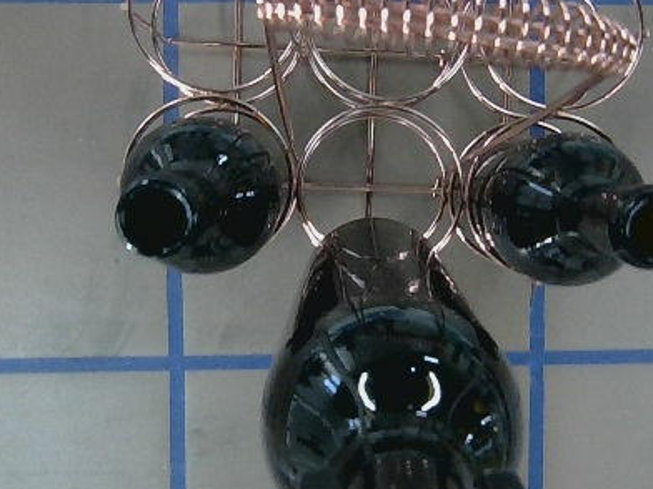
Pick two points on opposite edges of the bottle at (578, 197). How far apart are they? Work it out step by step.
Real size ≈ 6.5 cm
Edges: (566, 136), (596, 279)
Size in pixels = √((596 − 566)² + (279 − 136)²) = 146 px
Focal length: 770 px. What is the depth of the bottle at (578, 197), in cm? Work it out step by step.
Distance = focal length × real size / size in pixels = 770 × 6.5 / 146 = 34.3 cm
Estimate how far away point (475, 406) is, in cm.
19.1
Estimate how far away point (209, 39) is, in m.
0.49
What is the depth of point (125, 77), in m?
0.49
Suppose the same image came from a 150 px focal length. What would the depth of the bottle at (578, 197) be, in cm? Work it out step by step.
Distance = focal length × real size / size in pixels = 150 × 6.5 / 146 = 6.7 cm
